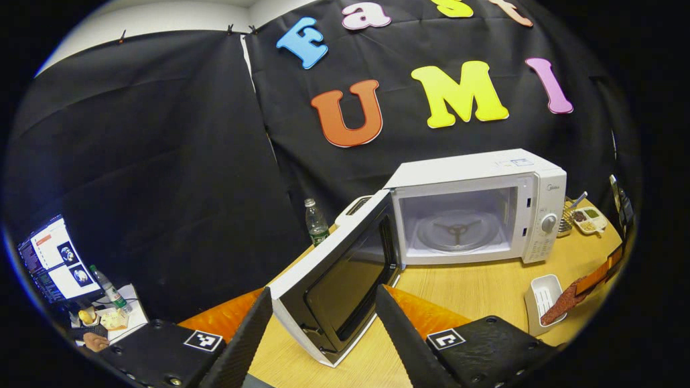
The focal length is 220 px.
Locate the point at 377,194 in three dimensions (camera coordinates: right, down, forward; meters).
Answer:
(0.065, 0.002, 0.423)

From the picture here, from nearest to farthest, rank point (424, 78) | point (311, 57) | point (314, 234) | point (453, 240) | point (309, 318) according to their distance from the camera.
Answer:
1. point (309, 318)
2. point (453, 240)
3. point (314, 234)
4. point (424, 78)
5. point (311, 57)

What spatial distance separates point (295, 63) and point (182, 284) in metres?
1.219

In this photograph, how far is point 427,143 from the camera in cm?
76.1

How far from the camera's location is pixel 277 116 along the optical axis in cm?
85.9

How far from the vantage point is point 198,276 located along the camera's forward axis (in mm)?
685

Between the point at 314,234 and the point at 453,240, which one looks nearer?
the point at 453,240

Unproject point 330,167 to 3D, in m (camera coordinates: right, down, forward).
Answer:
(-0.060, -0.128, 0.892)

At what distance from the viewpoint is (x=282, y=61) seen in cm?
79.8

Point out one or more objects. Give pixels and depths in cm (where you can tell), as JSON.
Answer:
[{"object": "tray", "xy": [541, 297]}, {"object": "glass turntable", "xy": [456, 230]}, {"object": "wooden counter", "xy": [470, 290], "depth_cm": 34.7}]

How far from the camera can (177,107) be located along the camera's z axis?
23.71 inches

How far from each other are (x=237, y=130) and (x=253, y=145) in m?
0.104

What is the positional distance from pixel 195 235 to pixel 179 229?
3.04 inches

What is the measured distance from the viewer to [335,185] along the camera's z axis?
907mm

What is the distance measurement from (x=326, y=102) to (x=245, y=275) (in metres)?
0.926

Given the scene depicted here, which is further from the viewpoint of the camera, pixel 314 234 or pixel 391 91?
pixel 391 91

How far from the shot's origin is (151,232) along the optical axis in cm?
55.9

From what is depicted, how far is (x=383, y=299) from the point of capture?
0.422 ft
